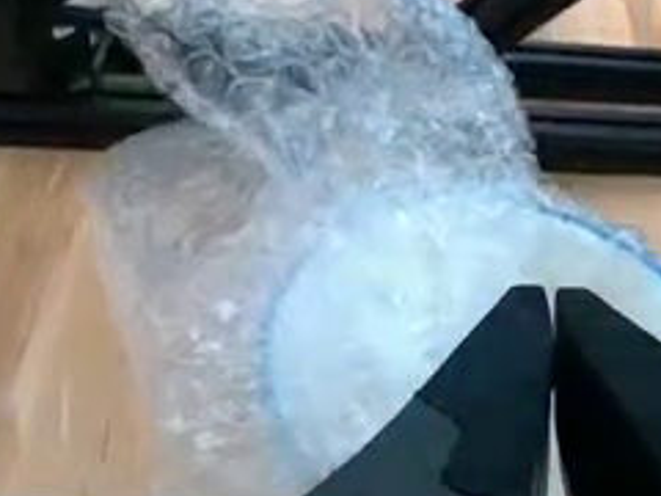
Compared with point (593, 362), is point (125, 461) farther from the camera?
yes
From this vantage point, how far off is point (637, 188)?
Somewhere near 0.361 m.
Report the depth value at point (78, 117).
The camera is 0.359 m from point (78, 117).
